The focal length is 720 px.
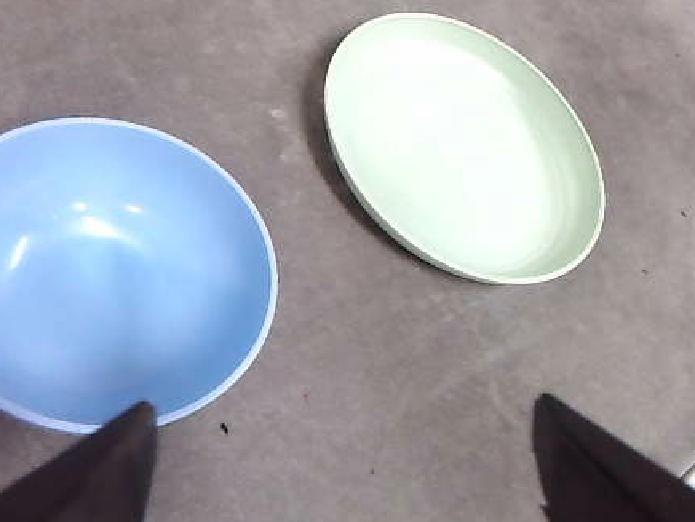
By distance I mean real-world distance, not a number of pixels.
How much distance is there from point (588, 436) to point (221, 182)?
0.248m

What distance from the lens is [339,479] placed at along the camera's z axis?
343 mm

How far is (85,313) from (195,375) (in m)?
0.059

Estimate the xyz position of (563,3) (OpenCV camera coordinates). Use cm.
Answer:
(18.3, -21.9, 61.4)

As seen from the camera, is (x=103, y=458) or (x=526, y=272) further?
(x=526, y=272)

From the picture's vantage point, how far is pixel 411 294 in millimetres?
410

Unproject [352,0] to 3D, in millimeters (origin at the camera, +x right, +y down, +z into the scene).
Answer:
(3, -182, 503)

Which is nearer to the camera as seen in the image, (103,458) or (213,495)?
(103,458)

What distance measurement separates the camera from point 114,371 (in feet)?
1.019

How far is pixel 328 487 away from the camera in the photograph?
339mm

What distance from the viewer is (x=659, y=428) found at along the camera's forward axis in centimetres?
44.0

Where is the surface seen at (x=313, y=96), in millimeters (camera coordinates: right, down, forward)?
(-21, -102, 447)

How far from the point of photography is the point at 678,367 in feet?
1.544

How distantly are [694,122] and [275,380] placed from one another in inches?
17.87

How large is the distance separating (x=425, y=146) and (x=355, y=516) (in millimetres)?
232

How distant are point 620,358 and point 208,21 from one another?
328 mm

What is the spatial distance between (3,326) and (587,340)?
32.6 centimetres

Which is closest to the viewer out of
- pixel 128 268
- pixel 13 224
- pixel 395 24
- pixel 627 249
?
pixel 13 224

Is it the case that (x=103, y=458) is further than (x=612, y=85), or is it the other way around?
(x=612, y=85)

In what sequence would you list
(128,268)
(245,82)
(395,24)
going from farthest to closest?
(395,24) → (245,82) → (128,268)

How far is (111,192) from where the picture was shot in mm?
332

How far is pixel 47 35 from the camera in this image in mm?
386

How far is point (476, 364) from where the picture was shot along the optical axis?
40.6 cm
